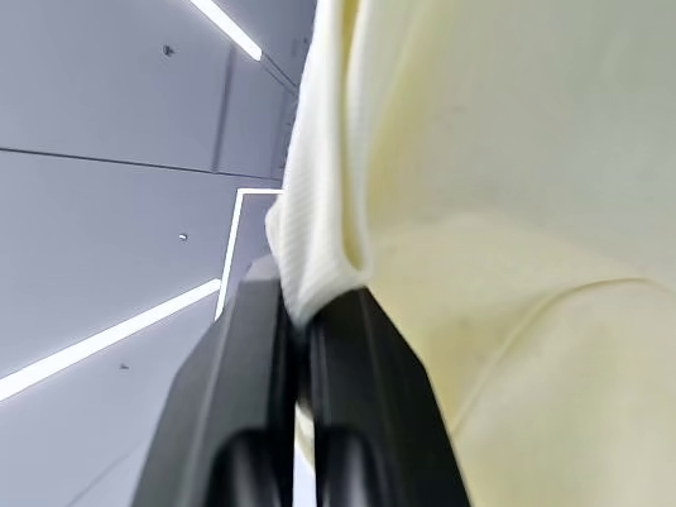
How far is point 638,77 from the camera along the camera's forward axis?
6.56 inches

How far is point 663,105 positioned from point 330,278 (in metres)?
0.19

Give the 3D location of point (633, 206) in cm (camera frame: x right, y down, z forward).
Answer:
(13.7, -2.2, 18.0)

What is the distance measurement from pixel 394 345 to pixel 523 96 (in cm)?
14.5

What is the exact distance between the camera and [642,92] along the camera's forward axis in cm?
16.8

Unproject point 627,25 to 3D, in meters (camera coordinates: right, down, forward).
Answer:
(0.121, -0.095, 0.161)

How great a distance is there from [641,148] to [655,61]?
0.04 metres

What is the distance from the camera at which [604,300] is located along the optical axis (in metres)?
0.18

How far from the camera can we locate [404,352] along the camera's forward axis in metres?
0.06

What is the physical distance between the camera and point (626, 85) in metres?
0.17

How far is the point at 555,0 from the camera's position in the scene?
153 mm

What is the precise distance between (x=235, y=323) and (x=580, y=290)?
16.8cm

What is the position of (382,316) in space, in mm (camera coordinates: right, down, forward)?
(8, 11, 68)

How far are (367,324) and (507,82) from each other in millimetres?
140

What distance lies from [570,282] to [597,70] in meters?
0.09

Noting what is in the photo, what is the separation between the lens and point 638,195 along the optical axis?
17.9 centimetres

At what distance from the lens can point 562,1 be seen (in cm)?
15.4

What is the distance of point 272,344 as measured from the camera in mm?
61
